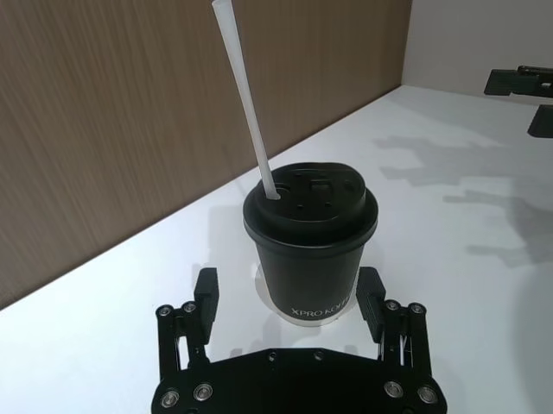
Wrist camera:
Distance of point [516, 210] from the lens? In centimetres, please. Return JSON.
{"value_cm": 37.9}
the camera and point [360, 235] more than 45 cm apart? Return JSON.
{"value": false}
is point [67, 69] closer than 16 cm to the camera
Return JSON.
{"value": false}
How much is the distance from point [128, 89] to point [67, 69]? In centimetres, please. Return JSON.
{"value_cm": 5.1}
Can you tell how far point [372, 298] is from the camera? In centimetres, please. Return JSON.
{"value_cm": 16.2}
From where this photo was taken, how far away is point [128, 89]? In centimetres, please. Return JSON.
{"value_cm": 30.5}
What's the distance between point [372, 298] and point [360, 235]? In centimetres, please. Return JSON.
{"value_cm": 5.6}
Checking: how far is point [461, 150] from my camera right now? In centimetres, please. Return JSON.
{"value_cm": 50.5}
